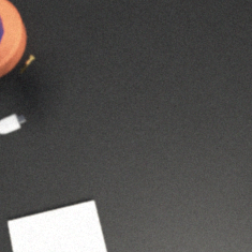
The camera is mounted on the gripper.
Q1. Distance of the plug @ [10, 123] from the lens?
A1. 35 cm.

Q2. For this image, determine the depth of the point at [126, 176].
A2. 35 cm.

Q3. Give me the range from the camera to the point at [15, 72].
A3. 38 cm.

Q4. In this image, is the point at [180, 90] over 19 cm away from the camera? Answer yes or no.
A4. Yes.

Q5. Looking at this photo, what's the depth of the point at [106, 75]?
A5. 38 cm.

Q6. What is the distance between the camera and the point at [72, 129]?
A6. 36 cm.

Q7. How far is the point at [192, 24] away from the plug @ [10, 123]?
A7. 20 cm.

